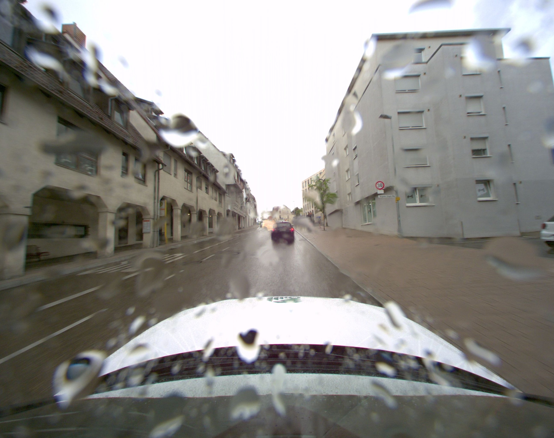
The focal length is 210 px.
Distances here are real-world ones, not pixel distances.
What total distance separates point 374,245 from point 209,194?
2067cm

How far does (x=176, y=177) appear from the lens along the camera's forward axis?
1750 cm

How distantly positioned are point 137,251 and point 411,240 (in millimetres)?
16340

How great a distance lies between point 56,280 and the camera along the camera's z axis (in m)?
6.72

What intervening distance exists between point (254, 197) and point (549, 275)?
2577 inches

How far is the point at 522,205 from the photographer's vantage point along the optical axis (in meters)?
14.1

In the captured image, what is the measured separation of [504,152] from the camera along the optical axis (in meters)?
13.0

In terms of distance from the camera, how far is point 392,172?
46.9 ft

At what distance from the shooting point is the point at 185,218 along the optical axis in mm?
25599

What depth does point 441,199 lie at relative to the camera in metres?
14.1

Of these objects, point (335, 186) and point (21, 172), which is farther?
point (335, 186)

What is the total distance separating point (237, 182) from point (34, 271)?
29259 mm

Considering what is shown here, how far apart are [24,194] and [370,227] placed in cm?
2014

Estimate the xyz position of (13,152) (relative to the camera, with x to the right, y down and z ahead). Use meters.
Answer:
(-8.61, -2.08, 6.68)

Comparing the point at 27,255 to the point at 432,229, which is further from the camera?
the point at 432,229

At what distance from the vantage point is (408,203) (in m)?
14.3

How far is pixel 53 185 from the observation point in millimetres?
7793

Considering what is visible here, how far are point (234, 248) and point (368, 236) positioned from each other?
9.48m

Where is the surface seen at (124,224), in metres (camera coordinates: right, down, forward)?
(-11.61, 0.51, 15.35)

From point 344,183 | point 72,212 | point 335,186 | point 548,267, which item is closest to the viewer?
point 548,267

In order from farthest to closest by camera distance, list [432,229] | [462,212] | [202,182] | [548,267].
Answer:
[202,182] > [432,229] > [462,212] > [548,267]

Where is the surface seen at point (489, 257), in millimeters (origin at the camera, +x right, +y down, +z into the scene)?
(6568, 1246, 6531)

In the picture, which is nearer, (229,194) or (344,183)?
(344,183)
